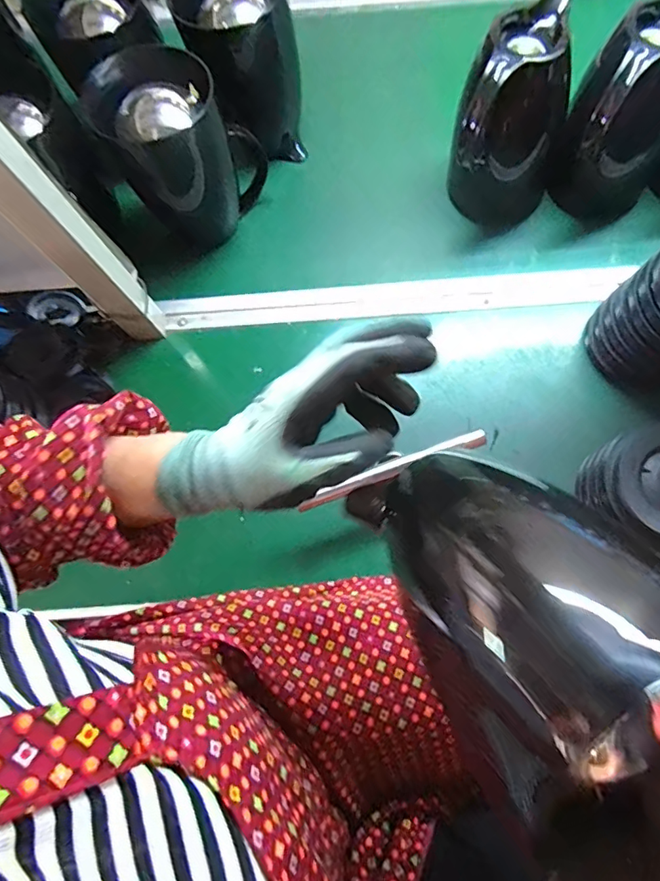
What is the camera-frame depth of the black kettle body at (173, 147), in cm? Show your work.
Edge pixels: (110, 55), (233, 234)
True span across the view ~ 26.0 cm
Apparent span = sqrt((233 - 110)**2 + (234 - 55)**2) = 217 px
Focal length ~ 510 px
Distance from the camera = focal length * true span / apparent span = 510 * 26.0 / 217 = 61.1 cm
